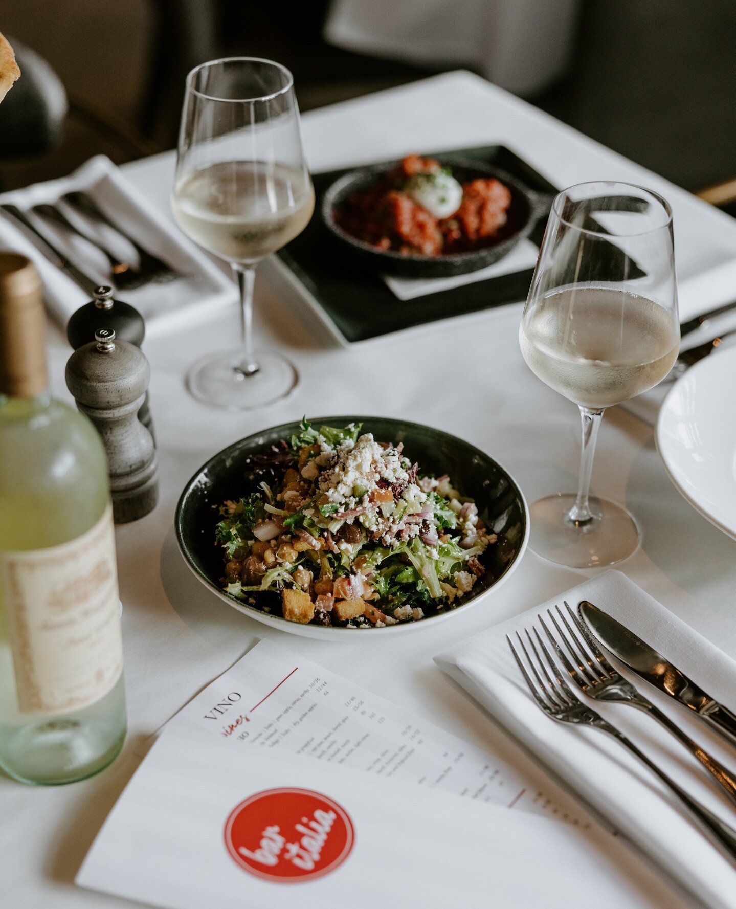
Q: In this photo, does the black square plate seen at (369,290) lie less than 440 millimeters from the point the shot was taken from?
[a] Yes
[b] No
A: b
Q: How far would I have to move to get from the spot at (52,765) to the spot at (241,557) in a straight line?
[a] 266 millimeters
[b] 156 millimeters
[c] 452 millimeters
[d] 92 millimeters
A: b
Q: How much larger is the depth of the black cast iron skillet seen at (439,264) than that of the salad bowl seen at (418,448)?
[a] 175 millimeters
[b] 255 millimeters
[c] 372 millimeters
[d] 120 millimeters
A: a
Q: Tell me how far into the scene the spot at (52,765) sits, measured from the camera.
[a] 689 millimeters
[b] 1426 millimeters
A: a
Q: Where along the depth axis is the wine glass seen at (598,342), counting from the camera?
[a] 168 millimeters
[b] 358 millimeters
[c] 761 millimeters
A: c
Q: Looking at this photo, what's the depth of the grey wooden pepper mill seen at (117,417)?
[a] 793 millimeters
[b] 1971 millimeters
[c] 1250 millimeters
[d] 3108 millimeters
A: a
Q: Find the depth of the spot at (720,730).
[a] 703 millimeters
[b] 378 millimeters
A: a
Q: is the spot at (241,557) further away than 400 millimeters from cam
[a] Yes
[b] No
A: a
